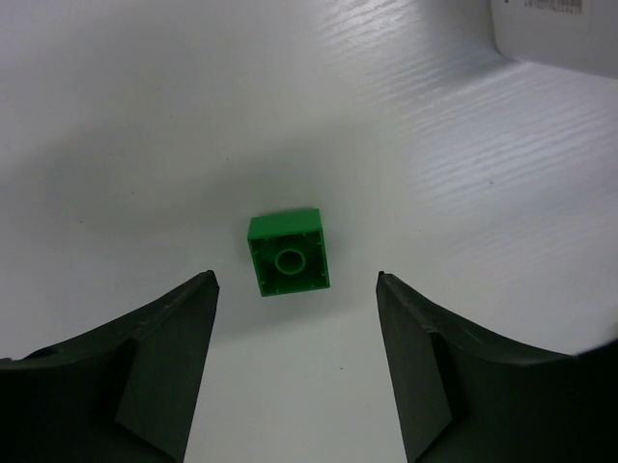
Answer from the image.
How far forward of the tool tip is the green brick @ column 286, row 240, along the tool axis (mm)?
22 mm
